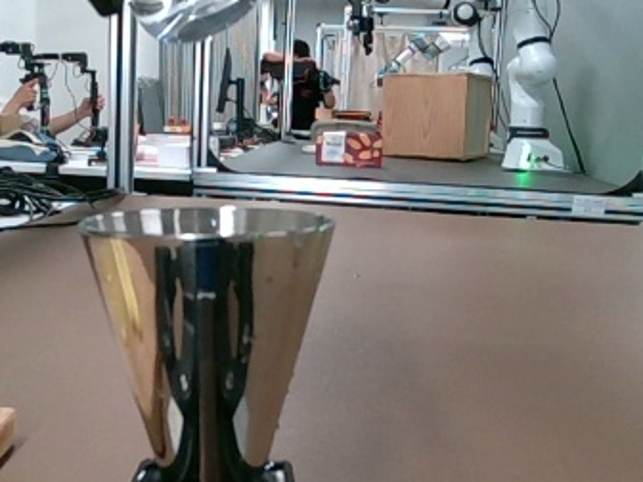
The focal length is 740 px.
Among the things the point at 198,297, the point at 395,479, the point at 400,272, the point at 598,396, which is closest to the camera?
the point at 198,297

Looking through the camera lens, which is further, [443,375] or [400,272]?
[400,272]

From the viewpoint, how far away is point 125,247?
0.112 meters

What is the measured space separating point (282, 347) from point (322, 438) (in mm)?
295

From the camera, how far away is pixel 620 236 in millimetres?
1206

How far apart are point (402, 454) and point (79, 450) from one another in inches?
6.50

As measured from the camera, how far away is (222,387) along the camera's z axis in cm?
11.8

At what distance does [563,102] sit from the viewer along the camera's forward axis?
8.922 feet

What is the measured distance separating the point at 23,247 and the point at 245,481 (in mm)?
805

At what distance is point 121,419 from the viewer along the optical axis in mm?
404

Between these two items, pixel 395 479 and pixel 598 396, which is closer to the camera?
pixel 395 479

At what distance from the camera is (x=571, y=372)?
1.770 feet

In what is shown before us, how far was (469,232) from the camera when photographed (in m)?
1.166

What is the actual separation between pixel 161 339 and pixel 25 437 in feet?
0.987

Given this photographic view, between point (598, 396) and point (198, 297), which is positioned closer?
point (198, 297)

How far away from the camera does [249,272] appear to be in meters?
0.112

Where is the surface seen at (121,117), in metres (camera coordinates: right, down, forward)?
(-0.389, -0.240, 1.408)

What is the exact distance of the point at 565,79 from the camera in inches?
107.58

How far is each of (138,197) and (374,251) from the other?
560 mm

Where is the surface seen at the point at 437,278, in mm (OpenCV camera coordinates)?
(124, 40, 819)

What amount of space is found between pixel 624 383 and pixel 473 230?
681 mm

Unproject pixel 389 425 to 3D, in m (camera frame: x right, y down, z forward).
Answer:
(0.038, 0.104, 0.425)

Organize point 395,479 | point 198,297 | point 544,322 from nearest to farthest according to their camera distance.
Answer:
point 198,297
point 395,479
point 544,322
